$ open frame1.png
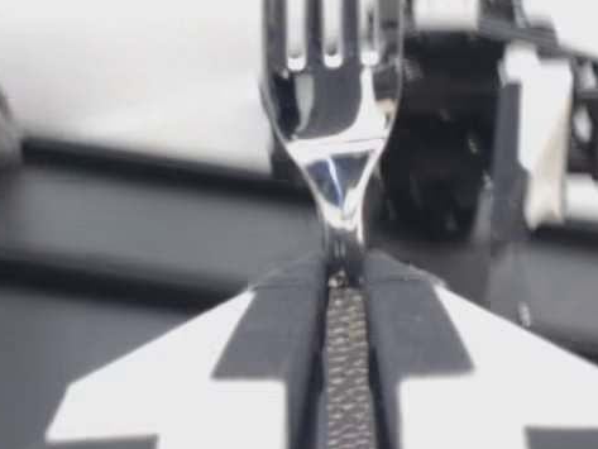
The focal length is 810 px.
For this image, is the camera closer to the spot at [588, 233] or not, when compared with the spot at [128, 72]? Yes
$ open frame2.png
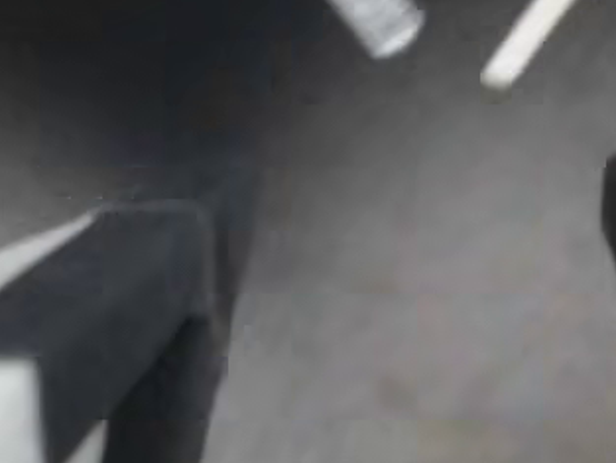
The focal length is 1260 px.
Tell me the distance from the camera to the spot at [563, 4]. 38.9 centimetres
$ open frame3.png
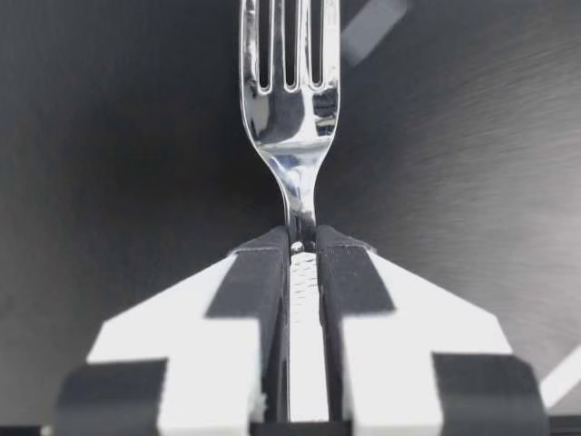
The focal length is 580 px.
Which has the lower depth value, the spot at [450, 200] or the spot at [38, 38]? The spot at [38, 38]
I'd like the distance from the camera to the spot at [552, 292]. 21.2 centimetres
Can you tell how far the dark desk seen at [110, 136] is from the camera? 16.5 centimetres
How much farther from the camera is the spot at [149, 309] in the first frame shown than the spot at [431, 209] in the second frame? 25.5 centimetres
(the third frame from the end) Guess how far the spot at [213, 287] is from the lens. 66.5 centimetres
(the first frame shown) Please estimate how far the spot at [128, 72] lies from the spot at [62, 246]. 25.7 centimetres
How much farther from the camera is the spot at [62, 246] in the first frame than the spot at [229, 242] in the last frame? 52.8 centimetres
